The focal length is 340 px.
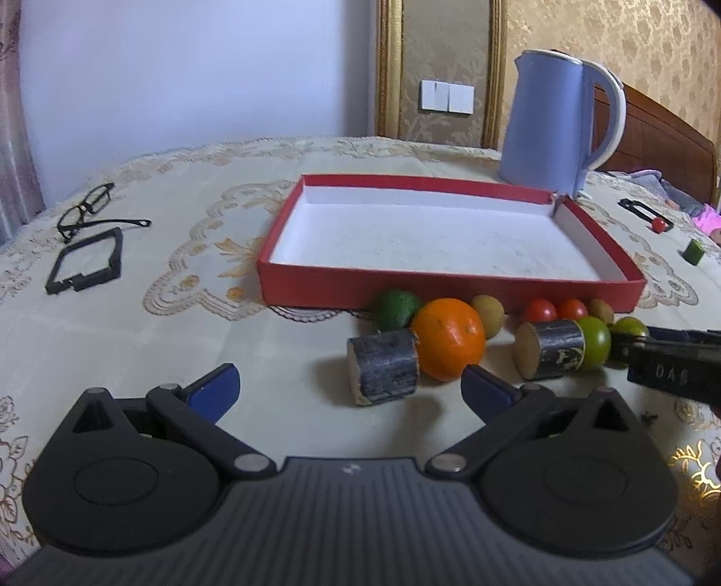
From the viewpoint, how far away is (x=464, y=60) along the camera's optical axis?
0.79 m

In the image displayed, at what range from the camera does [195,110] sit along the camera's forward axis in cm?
82.2

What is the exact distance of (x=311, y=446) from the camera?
0.14 m

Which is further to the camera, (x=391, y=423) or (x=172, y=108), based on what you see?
(x=172, y=108)

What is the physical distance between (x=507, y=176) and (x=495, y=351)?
394mm

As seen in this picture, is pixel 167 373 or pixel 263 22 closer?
pixel 167 373

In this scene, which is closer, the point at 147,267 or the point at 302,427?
the point at 302,427

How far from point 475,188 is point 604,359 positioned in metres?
0.25

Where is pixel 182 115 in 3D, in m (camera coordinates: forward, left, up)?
(0.820, 0.506, 0.508)

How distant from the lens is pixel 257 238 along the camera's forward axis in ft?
0.99

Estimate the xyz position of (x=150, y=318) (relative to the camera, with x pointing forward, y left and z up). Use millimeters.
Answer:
(211, 146, -23)

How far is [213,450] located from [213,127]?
3.350ft

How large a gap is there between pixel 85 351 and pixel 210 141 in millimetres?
887

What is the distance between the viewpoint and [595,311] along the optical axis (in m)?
0.20

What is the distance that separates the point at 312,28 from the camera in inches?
29.62

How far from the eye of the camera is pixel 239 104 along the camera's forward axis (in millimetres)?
843

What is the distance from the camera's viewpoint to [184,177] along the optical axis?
18.72 inches
